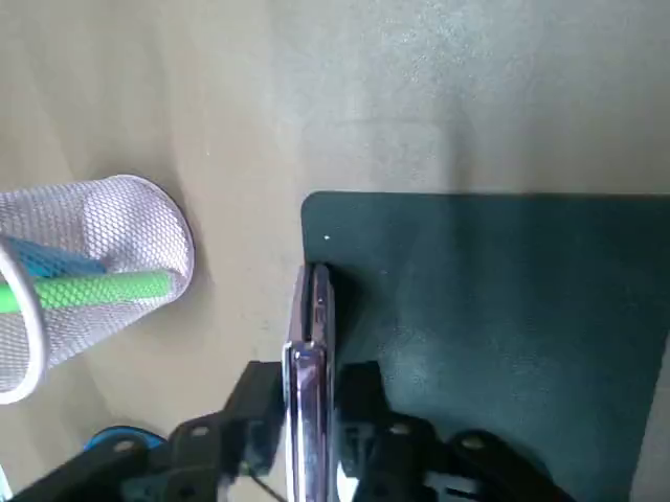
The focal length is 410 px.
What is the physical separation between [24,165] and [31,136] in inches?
0.87

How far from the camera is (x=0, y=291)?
185mm

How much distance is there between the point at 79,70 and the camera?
22.2cm

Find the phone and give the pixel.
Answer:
(307, 345)

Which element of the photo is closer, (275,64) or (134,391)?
(275,64)

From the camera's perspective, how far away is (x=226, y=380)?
10.13 inches

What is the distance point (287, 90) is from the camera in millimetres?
189

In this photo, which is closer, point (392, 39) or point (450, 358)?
point (392, 39)

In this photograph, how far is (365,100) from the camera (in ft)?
0.588

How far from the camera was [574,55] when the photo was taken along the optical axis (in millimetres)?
150

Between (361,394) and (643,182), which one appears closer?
(361,394)

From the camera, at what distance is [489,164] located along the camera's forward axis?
17.1 cm

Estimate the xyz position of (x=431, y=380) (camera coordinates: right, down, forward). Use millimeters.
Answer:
(49, 65, 210)

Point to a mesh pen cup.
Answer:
(84, 273)

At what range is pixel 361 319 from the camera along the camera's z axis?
8.36 inches

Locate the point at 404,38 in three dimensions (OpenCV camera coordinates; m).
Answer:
(0.027, -0.090, 0.167)

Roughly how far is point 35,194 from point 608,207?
249mm

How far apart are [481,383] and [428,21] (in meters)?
0.167

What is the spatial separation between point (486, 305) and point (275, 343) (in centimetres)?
11.9
